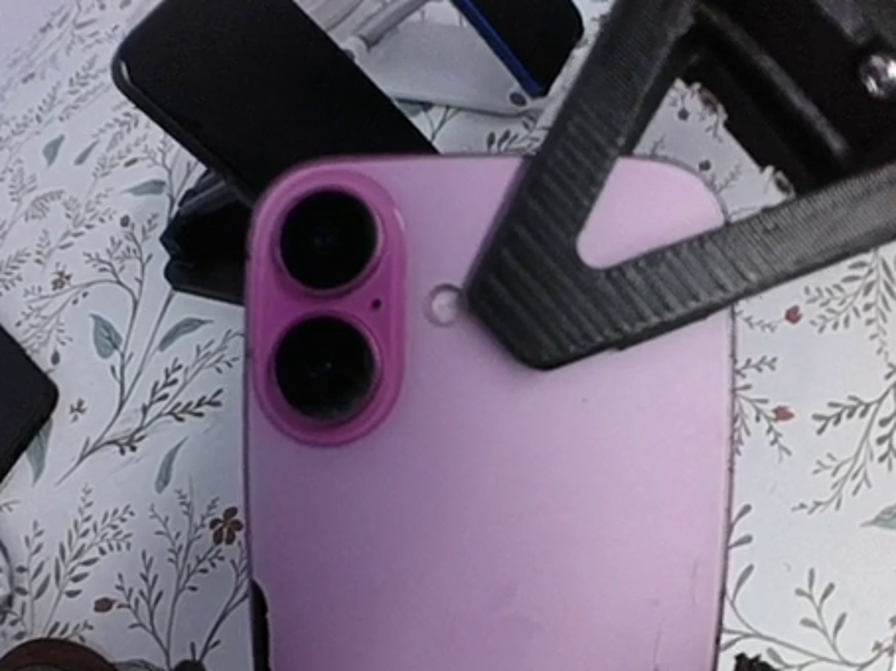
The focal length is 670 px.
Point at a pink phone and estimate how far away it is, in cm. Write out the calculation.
Position in the image: (488, 539)
Edge pixels: (249, 502), (727, 502)
Apparent size = 727 - 249 = 478 px
Physical size ≈ 6.9 cm
Depth = focal length · physical size / apparent size = 670 · 6.9 / 478 = 9.7 cm
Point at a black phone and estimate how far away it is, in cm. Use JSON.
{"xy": [229, 66], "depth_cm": 19.1}
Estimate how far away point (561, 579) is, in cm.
9.0
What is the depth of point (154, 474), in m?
0.248
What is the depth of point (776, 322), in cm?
24.4
